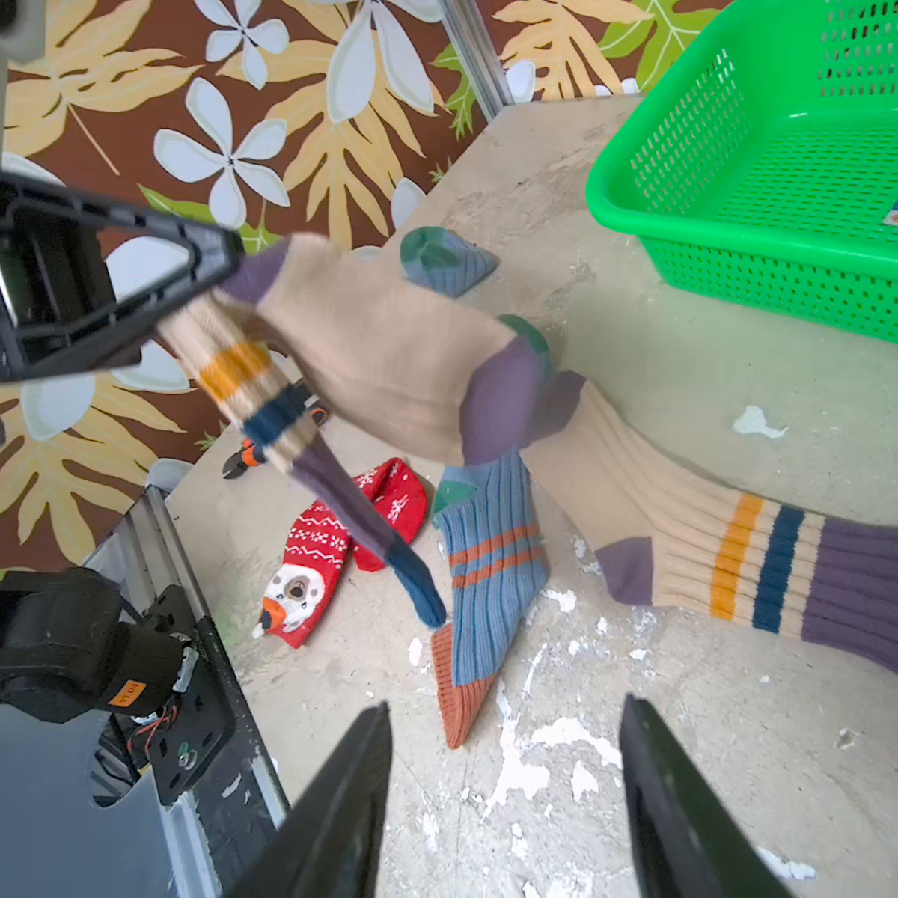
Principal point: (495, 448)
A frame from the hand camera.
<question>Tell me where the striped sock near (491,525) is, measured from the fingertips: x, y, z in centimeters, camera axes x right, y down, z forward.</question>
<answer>(-0.7, 0.3, 27.3)</answer>
